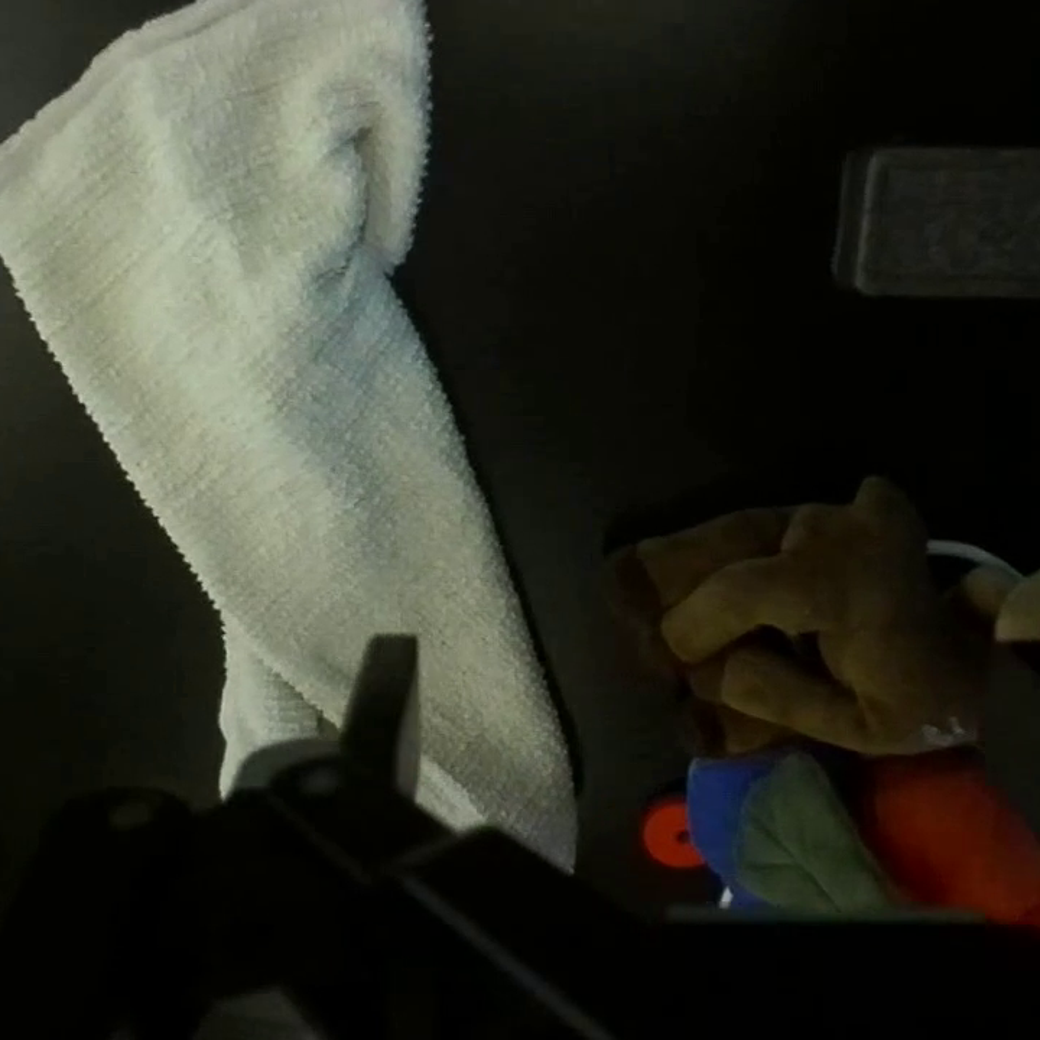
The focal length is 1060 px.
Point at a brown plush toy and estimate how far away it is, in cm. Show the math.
Pixel: (818, 640)
Edge pixels: (835, 505), (900, 753)
Size in the image = sqrt((900 - 835)^2 + (753 - 505)^2) = 256 px
Actual size ≈ 9.0 cm
Depth = focal length * actual size / size in the image = 1060 * 9.0 / 256 = 37.3 cm
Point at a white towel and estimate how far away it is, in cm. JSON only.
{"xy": [194, 200], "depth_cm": 36.1}
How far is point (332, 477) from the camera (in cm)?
40.3
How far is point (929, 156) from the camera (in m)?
0.352
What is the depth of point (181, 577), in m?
0.452
